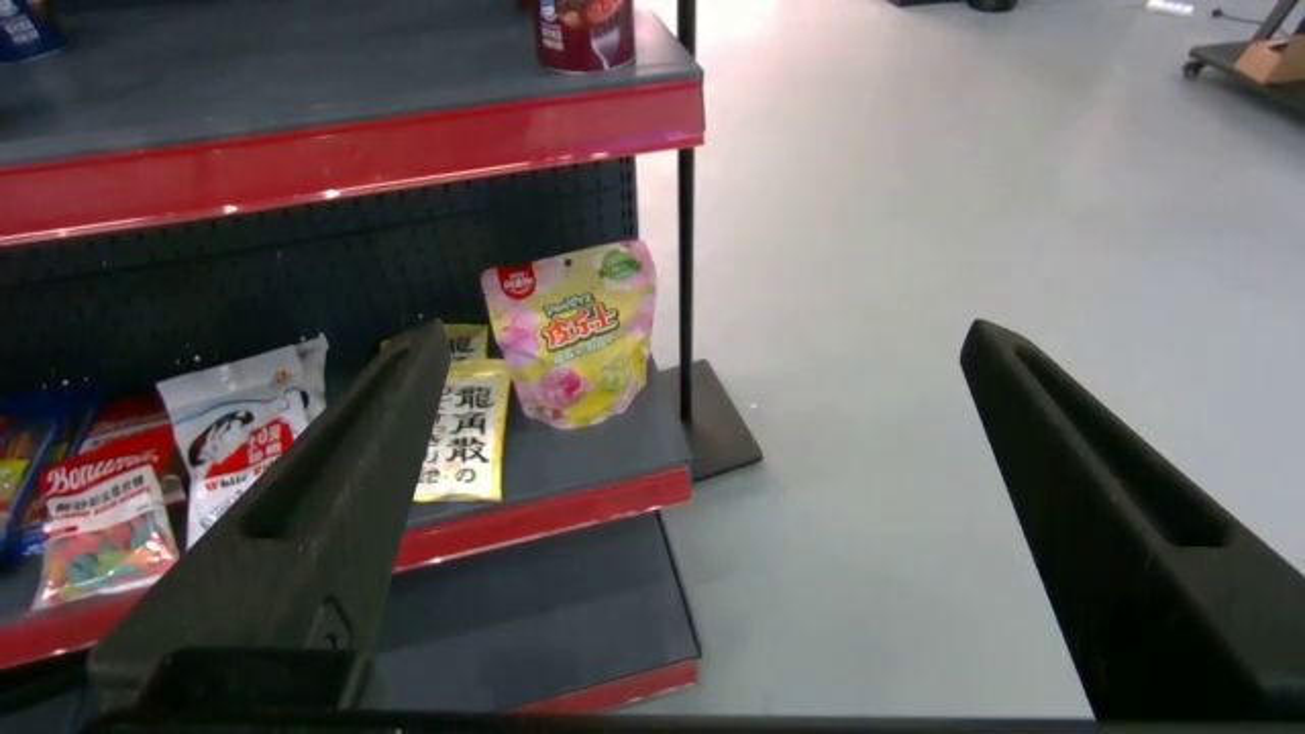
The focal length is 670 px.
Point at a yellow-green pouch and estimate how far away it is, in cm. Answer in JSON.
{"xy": [578, 337], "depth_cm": 68.8}
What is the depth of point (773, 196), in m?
2.008
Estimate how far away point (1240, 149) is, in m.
2.253
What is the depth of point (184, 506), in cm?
67.8
